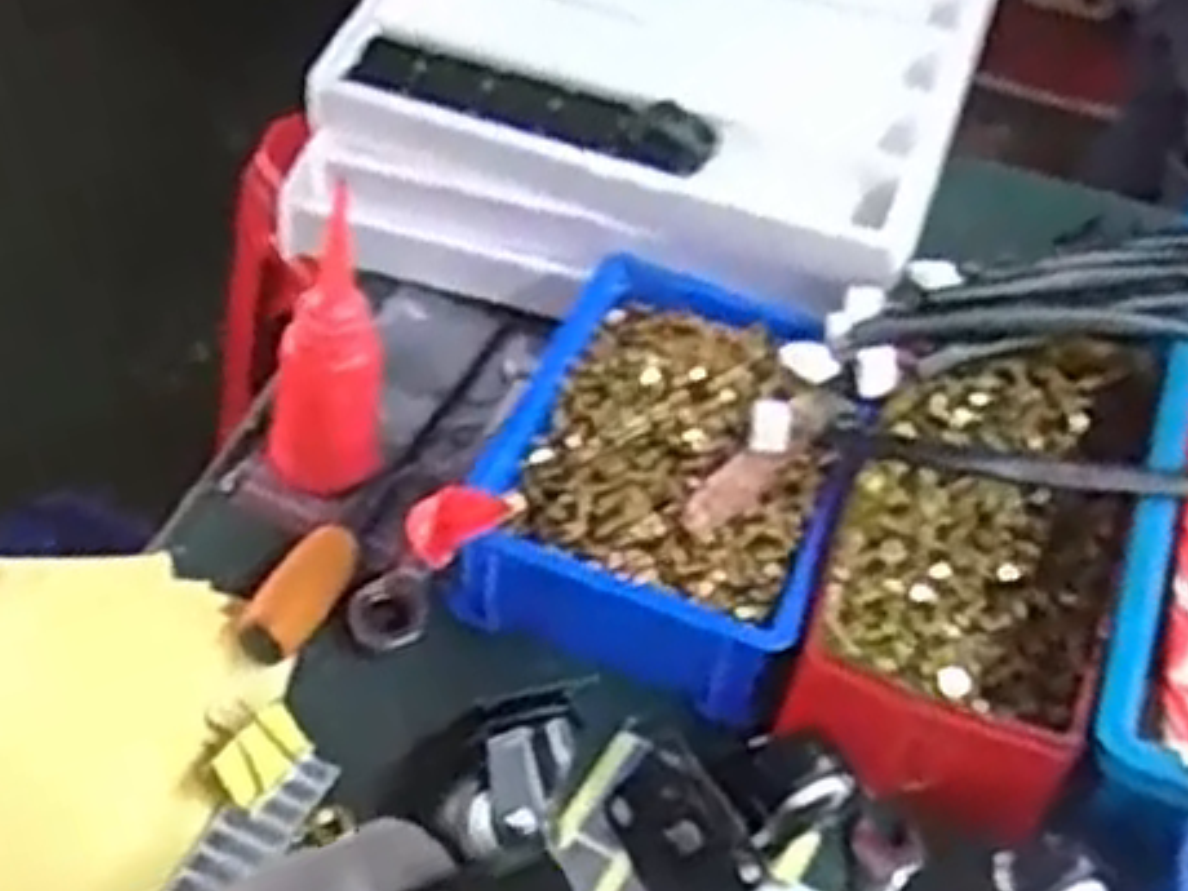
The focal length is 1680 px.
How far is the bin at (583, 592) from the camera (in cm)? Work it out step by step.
Opposite edges: (736, 292), (591, 666)
Real size ≈ 18.0 cm
Apparent size = √((736 - 591)² + (666 - 292)²) = 401 px
Distance from the camera = focal length · real size / apparent size = 1680 · 18.0 / 401 = 75.4 cm
